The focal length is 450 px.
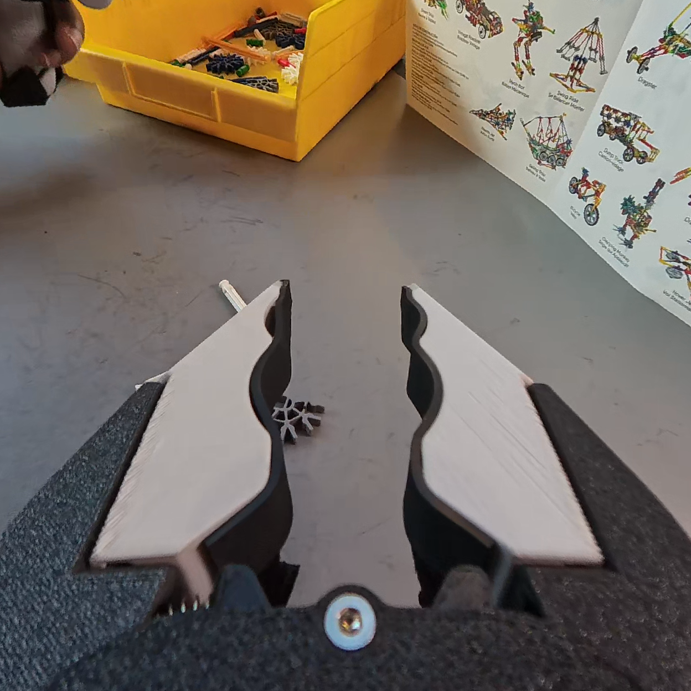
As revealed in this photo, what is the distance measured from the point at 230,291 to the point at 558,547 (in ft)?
0.71

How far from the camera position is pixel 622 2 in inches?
9.37

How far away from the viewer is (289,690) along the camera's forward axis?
0.155ft

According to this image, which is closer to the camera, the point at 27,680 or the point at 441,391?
the point at 27,680

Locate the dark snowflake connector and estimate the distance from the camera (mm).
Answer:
(299, 418), 207 mm

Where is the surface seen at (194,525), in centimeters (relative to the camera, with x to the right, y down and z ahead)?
(-2.2, 2.6, 6.7)

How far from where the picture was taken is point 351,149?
36.7 centimetres

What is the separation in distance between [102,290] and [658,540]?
26.7 centimetres

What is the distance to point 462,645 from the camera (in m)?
0.05

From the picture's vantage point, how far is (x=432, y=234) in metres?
0.30

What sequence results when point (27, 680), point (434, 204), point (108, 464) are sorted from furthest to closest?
point (434, 204) > point (108, 464) > point (27, 680)

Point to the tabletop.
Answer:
(20, 294)

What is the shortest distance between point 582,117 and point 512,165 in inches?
2.67

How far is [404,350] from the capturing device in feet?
0.79

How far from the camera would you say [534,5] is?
0.27 m

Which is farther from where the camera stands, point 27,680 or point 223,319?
point 223,319

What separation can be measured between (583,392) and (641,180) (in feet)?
0.45

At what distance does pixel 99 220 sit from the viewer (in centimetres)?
28.8

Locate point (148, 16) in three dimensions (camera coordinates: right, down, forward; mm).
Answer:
(-174, -293, 392)
